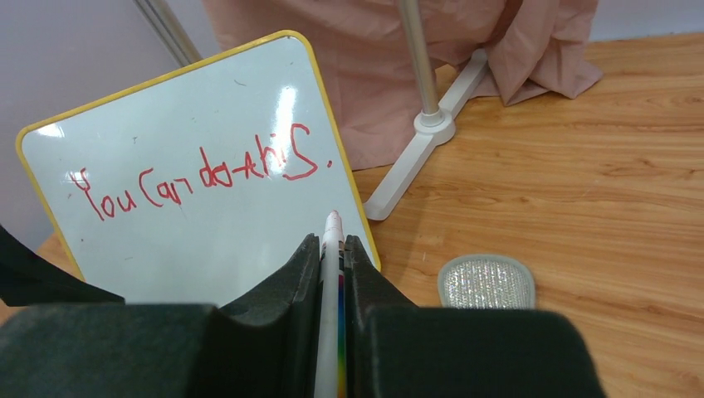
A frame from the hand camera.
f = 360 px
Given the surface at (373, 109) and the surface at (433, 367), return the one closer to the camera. The surface at (433, 367) is closer.
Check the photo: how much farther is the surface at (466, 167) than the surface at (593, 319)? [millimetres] Just about 160 mm.
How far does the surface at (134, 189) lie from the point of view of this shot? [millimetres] Close to 391 mm.
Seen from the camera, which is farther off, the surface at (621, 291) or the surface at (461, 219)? The more distant is the surface at (461, 219).
